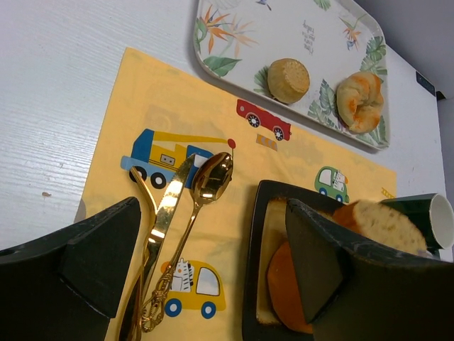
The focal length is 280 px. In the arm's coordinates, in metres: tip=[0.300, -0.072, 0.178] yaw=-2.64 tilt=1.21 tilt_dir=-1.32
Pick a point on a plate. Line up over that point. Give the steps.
Plate: pixel (242, 35)
Where the gripper would land: (127, 223)
Error right in the picture ≈ 0.135 m
Error up in the picture ≈ 0.274 m
Picture right, in the arm's axes = (cos(yaw), sin(yaw)) = (cos(-2.64), sin(-2.64)) = (-0.877, -0.481)
Picture up, in the arm's axes = (-sin(yaw), cos(yaw)) = (0.481, -0.877)
Move = error right × picture right + error up × picture up = 0.135 × (-0.877, -0.481) + 0.274 × (0.481, -0.877) = (0.013, -0.305) m
Target = tip + move = (0.300, -0.072) + (0.013, -0.305) = (0.313, -0.377) m
Distance to move = √(0.013² + (-0.305)²) = 0.305 m
Lined up before the move (within 0.02 m)? 0.305 ≥ 0.02, so no
